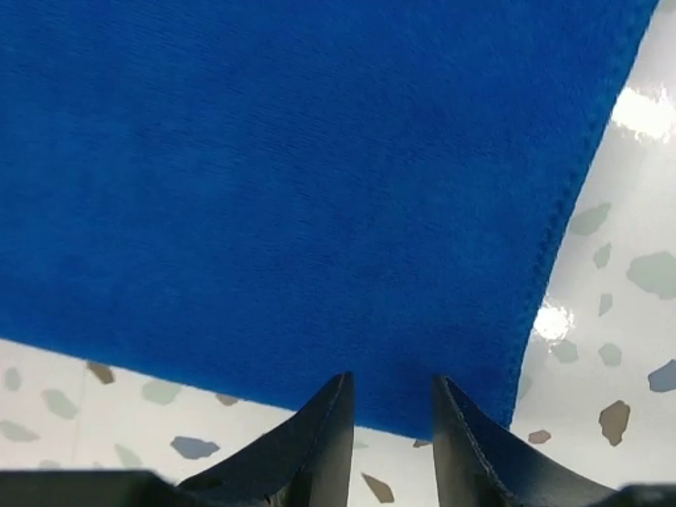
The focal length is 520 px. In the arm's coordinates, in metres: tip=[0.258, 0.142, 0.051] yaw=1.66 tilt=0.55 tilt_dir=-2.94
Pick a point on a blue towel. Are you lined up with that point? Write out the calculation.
Blue towel: pixel (248, 198)
Spot straight below the gripper: (397, 349)
Error right in the image ≈ -0.046 m
Error up in the image ≈ 0.049 m
Image right, in the arm's axes = (cos(yaw), sin(yaw)) = (cos(1.66), sin(1.66)) = (-0.089, 0.996)
Image up, in the arm's axes = (-sin(yaw), cos(yaw)) = (-0.996, -0.089)
Move = error right · image right + error up · image up = -0.046 · (-0.089, 0.996) + 0.049 · (-0.996, -0.089) = (-0.045, -0.050) m
New position = tip + move = (0.258, 0.142) + (-0.045, -0.050) = (0.213, 0.092) m
Distance to move = √((-0.045)² + (-0.050)²) = 0.067 m
Lined up (within 0.02 m)? 0.067 ≥ 0.02, so no
